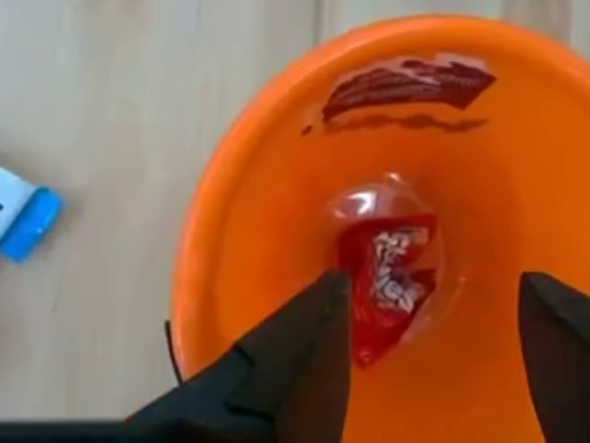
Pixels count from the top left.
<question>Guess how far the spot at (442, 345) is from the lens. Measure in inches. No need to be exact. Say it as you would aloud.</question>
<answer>eleven inches</answer>
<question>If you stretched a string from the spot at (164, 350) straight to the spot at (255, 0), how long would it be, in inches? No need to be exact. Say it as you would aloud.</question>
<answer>seven inches</answer>
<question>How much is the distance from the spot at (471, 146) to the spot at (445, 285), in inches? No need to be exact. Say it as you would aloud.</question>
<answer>three inches</answer>
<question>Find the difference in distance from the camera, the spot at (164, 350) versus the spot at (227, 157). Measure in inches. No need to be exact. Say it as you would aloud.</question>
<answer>five inches</answer>
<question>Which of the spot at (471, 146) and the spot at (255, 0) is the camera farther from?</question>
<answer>the spot at (255, 0)</answer>
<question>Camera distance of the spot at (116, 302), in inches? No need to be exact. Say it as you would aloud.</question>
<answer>twelve inches</answer>
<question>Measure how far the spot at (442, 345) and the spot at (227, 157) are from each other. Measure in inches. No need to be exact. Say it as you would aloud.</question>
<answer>seven inches</answer>
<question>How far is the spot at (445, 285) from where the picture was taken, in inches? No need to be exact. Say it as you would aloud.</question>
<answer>twelve inches</answer>
